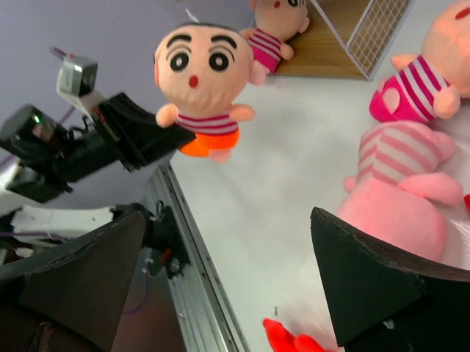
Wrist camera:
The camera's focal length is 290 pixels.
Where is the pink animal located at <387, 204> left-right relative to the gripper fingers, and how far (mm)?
Something like 160 mm to the right.
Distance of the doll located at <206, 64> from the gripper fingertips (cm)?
Around 21.8 cm to the doll located at <206, 64>.
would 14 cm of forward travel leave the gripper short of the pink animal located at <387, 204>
No.
